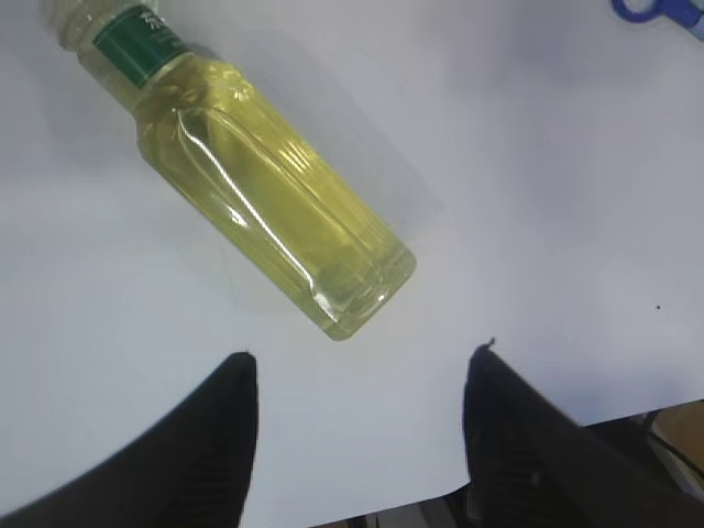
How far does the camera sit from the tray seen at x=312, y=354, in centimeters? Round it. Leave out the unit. No tray visible
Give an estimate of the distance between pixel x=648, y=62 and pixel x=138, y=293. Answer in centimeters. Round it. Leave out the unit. 33
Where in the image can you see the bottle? x=264, y=194
